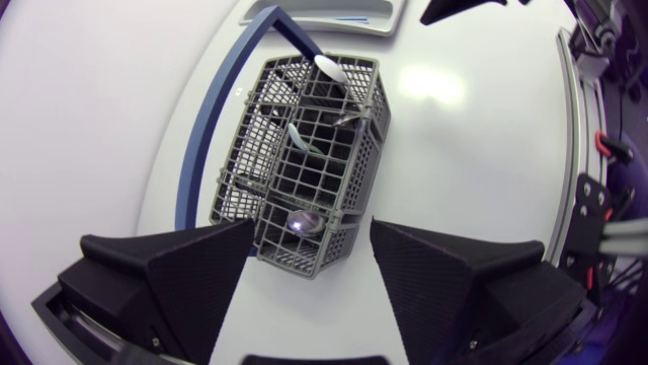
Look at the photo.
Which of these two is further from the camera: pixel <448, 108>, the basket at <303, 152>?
pixel <448, 108>
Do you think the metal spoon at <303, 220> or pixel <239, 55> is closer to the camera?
pixel <239, 55>
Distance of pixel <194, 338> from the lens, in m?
0.051 m
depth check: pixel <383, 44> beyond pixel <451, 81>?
yep
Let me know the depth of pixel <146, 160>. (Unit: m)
0.550 m
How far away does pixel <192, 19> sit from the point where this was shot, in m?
0.518 m
